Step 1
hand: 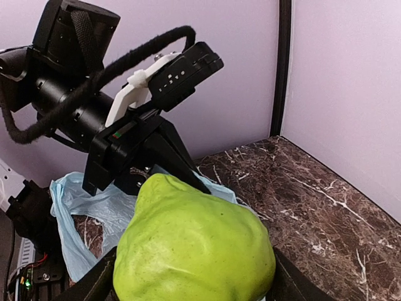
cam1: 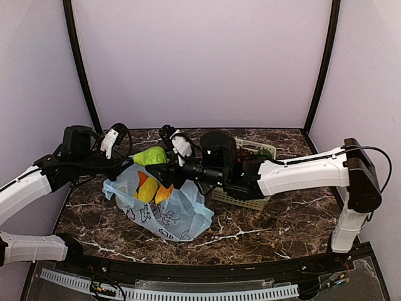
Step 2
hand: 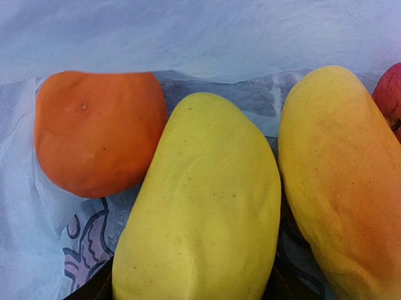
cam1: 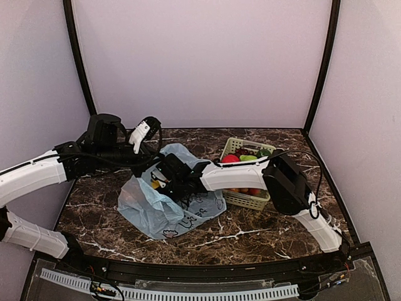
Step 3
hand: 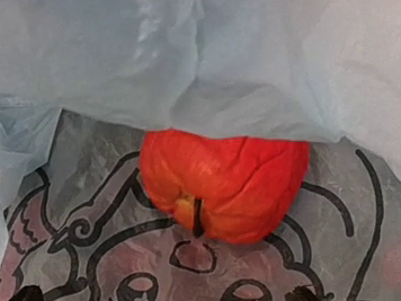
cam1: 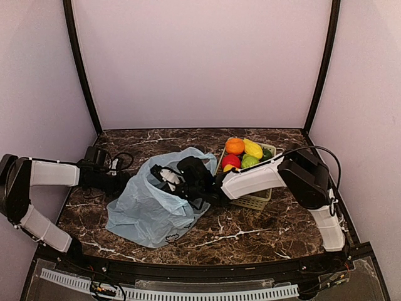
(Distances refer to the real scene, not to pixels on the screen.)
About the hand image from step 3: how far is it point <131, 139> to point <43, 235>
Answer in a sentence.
It's about 6.7 cm.
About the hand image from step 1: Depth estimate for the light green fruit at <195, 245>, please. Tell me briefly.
Depth: 6.5 cm.
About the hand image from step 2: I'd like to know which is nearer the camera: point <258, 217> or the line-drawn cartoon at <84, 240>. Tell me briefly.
Point <258, 217>, it seems.
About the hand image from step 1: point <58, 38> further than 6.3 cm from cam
Yes
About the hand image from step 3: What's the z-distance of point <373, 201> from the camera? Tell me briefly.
Looks like 16.2 cm.
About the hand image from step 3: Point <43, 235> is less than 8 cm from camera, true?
No
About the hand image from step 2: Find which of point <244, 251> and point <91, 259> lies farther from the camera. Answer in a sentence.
The farther one is point <91, 259>.
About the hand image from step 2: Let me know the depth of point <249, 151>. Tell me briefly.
Roughly 7.9 cm.
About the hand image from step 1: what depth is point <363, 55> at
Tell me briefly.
Roughly 38.3 cm.
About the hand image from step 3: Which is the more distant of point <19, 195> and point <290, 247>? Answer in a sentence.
I think point <19, 195>.
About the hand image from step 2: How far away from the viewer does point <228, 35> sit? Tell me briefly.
13.6 cm from the camera.
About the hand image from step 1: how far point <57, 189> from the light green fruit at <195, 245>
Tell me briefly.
About 15.4 cm.
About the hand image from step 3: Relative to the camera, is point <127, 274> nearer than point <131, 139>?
Yes
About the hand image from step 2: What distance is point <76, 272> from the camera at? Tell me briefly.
Depth: 11.8 cm.
